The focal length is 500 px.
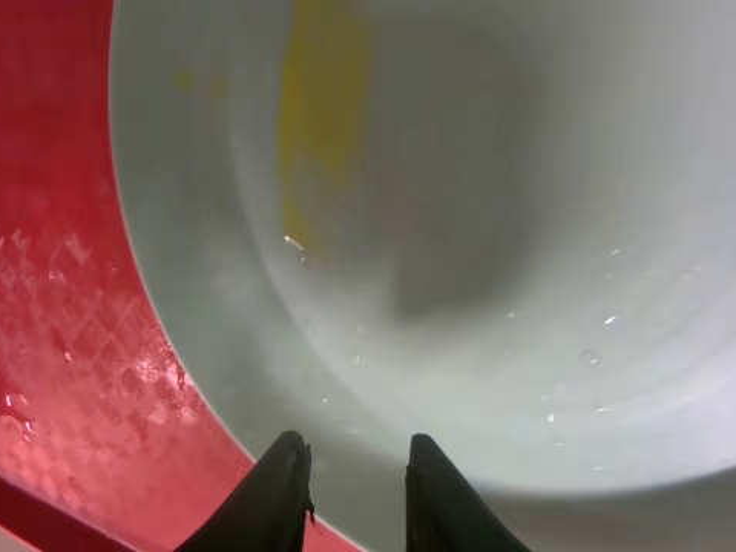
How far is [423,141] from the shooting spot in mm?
106

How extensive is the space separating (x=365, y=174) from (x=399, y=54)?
0.026m

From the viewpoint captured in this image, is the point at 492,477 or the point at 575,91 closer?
the point at 575,91

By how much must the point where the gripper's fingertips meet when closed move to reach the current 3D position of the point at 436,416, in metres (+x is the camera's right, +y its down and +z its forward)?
(0.020, 0.001, 0.031)

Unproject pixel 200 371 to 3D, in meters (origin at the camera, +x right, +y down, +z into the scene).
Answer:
(-0.047, 0.027, 0.137)

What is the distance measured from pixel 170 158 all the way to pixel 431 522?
105 millimetres

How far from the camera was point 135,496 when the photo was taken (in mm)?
198

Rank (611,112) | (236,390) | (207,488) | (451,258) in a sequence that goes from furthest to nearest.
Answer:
(207,488) > (236,390) > (451,258) > (611,112)

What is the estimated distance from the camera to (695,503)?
0.101m

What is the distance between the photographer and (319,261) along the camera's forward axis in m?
0.125

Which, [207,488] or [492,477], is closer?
[492,477]

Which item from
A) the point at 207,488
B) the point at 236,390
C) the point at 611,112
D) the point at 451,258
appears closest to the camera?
the point at 611,112

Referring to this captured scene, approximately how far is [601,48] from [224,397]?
0.394 ft

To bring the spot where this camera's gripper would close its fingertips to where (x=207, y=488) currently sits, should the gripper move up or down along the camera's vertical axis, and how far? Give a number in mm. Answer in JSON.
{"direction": "down", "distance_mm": 41}

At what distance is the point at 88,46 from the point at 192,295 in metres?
0.074

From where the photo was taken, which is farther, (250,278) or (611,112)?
(250,278)

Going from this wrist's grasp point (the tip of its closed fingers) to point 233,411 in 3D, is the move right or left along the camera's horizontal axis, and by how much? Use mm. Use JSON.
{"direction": "left", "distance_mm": 34}

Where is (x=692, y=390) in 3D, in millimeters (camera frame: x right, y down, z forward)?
(64, 23, 100)

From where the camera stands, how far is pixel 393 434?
0.427 feet

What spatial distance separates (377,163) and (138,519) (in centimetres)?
18.4

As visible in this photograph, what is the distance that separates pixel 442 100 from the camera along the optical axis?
0.102 metres

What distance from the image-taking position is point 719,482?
9.8 cm

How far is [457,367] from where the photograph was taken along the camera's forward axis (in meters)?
0.121

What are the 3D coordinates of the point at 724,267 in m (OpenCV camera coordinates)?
(0.065, -0.002, 0.092)

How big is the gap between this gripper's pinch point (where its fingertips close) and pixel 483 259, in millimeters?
50

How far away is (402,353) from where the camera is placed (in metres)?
0.125

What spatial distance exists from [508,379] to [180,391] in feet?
0.346
